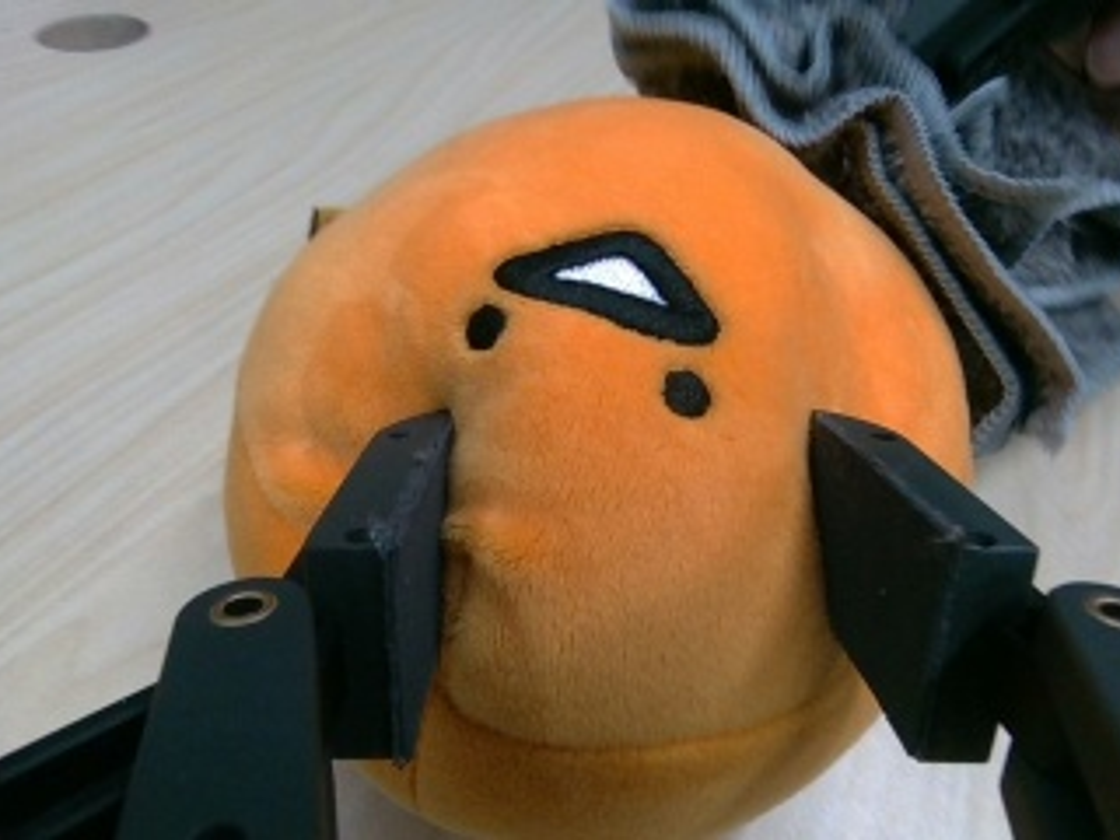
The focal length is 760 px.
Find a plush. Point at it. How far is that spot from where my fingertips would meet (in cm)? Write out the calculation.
Where the fingertips would meet: at (628, 470), depth ~ 11.4 cm
Plush: at (610, 351), depth ~ 8.9 cm
Ahead = object depth - fingertip depth = 8.9 - 11.4 = -2.5 cm
Right of the fingertips ~ -0.4 cm
Down from the fingertips ~ -1.5 cm
Distance = sqrt(ahead**2 + right**2 + down**2) = sqrt((-2.5)**2 + (-0.4)**2 + (-1.5)**2) = 2.9 cm
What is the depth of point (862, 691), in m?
0.094
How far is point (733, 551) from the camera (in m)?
0.085
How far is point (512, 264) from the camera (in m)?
0.094
